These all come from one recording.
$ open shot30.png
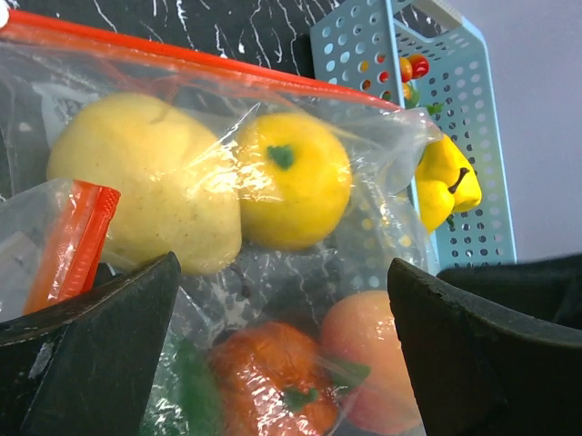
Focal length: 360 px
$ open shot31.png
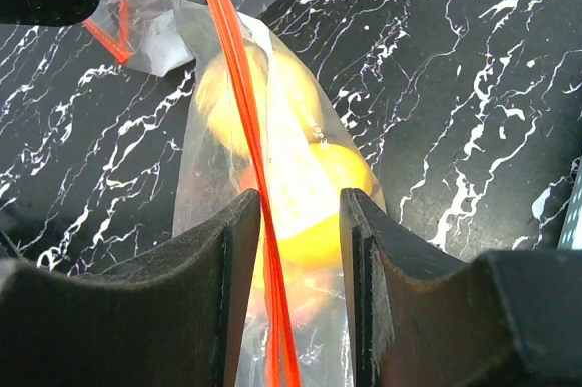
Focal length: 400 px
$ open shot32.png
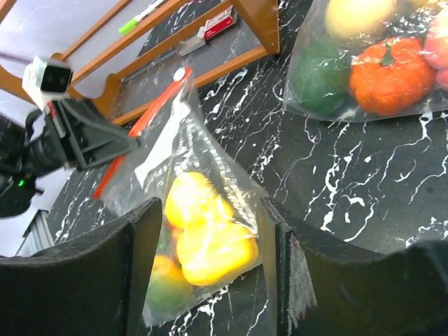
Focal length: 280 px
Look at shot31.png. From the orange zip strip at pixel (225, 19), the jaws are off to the right as seen in the photo.
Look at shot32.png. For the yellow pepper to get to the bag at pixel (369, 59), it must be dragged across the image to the right.
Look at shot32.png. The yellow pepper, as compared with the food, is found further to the left in the image.
